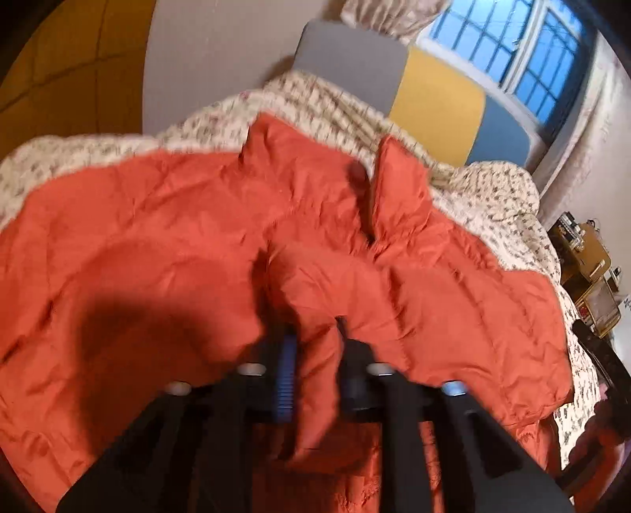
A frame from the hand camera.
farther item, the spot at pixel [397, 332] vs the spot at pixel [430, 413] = the spot at pixel [397, 332]
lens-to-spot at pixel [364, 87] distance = 25.9 inches
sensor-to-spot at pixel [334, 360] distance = 3.5 inches
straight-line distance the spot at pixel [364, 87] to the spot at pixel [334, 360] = 34.1 inches
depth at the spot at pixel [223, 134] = 13.9 inches
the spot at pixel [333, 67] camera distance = 24.6 inches
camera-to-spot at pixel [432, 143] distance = 29.3 inches
